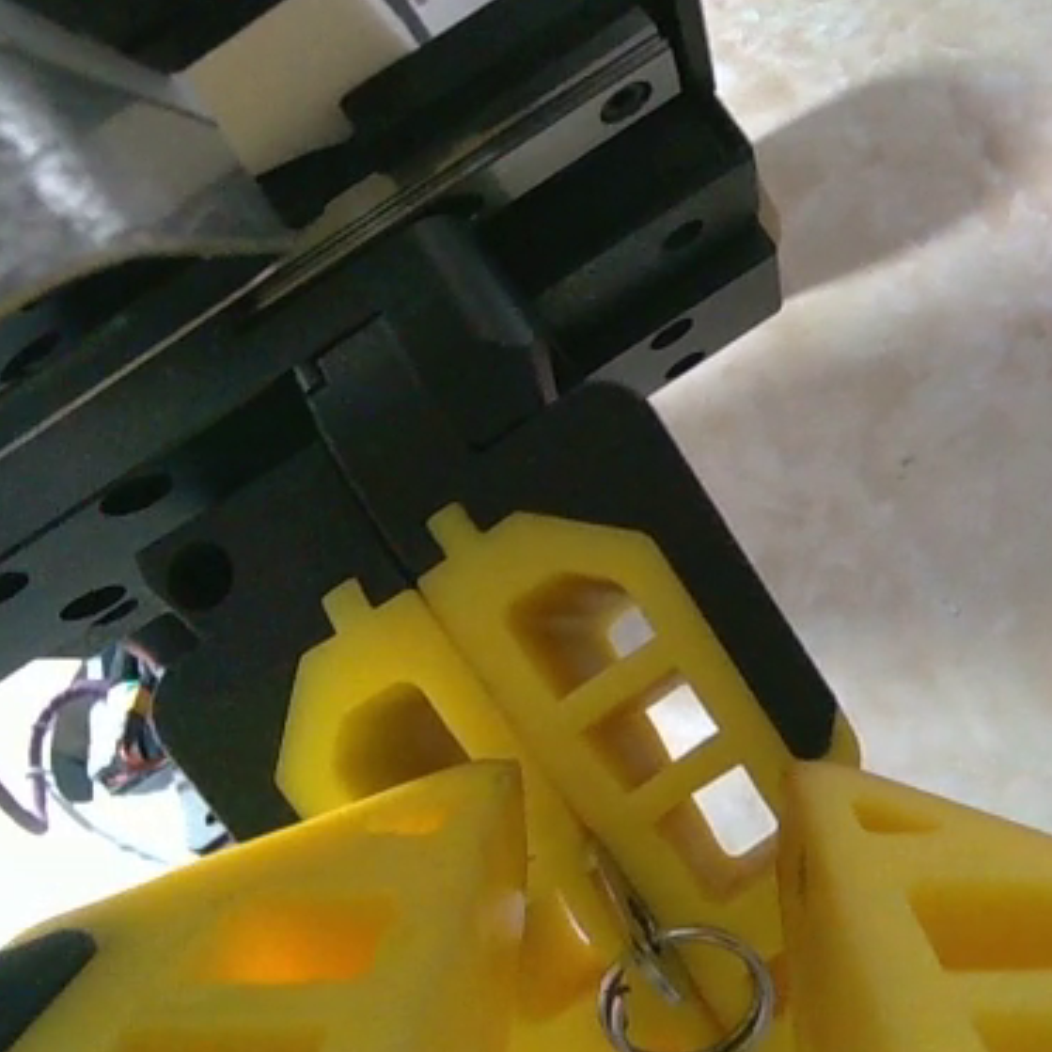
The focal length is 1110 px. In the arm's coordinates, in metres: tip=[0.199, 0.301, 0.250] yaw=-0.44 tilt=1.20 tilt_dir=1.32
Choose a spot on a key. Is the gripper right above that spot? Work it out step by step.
Key: at (627, 909)
Where the gripper would land: (654, 817)
Gap right in the image ≈ -0.006 m
Gap up in the image ≈ -0.005 m
Image right, in the arm's axes = (cos(yaw), sin(yaw)) = (cos(-0.44), sin(-0.44)) = (0.905, -0.426)
Image up, in the arm's axes = (-sin(yaw), cos(yaw)) = (0.426, 0.905)
Move = gap right * image right + gap up * image up = -0.006 * (0.905, -0.426) + (-0.005) * (0.426, 0.905) = (-0.008, -0.002) m
Goal = tip + move = (0.199, 0.301) + (-0.008, -0.002) = (0.191, 0.299) m
Distance to move = sqrt((-0.008)^2 + (-0.002)^2) = 0.008 m
Lined up (within 0.02 m)? 0.008 < 0.02, so yes
